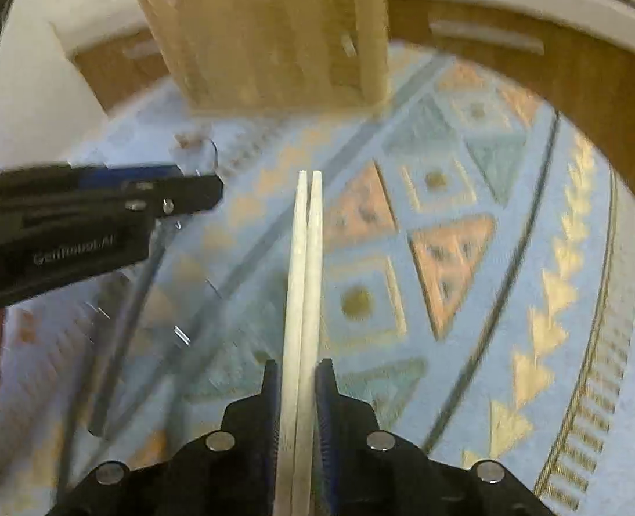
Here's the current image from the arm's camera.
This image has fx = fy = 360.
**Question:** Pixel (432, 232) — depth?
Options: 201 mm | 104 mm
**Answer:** 201 mm

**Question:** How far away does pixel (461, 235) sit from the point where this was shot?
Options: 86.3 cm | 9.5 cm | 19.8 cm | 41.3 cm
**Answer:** 19.8 cm

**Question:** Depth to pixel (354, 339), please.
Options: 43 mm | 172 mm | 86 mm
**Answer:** 172 mm

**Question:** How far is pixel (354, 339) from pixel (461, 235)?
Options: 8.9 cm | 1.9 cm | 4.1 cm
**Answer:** 8.9 cm

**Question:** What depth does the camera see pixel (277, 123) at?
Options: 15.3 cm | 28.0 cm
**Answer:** 28.0 cm

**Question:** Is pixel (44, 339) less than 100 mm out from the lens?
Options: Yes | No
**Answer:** No

